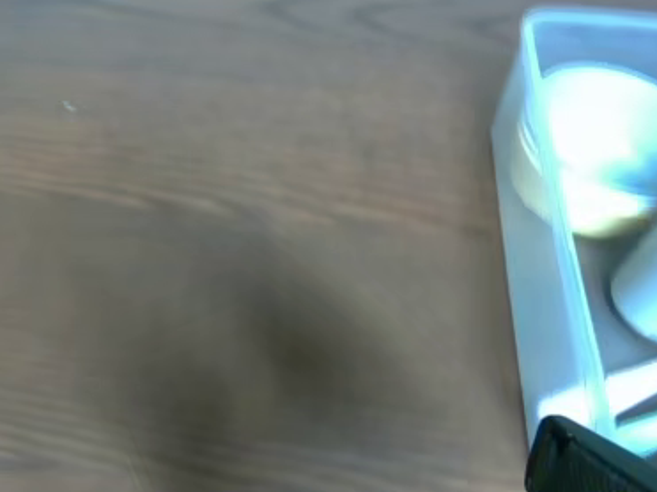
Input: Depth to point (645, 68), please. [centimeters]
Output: 45.2 centimeters.
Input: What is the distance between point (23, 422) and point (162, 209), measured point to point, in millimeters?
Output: 168 millimeters.
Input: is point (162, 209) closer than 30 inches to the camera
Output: Yes.
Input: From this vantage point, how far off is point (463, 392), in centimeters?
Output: 35.9 centimeters.
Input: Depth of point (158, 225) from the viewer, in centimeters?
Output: 39.6 centimeters.
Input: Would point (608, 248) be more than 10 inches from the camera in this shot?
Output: Yes.
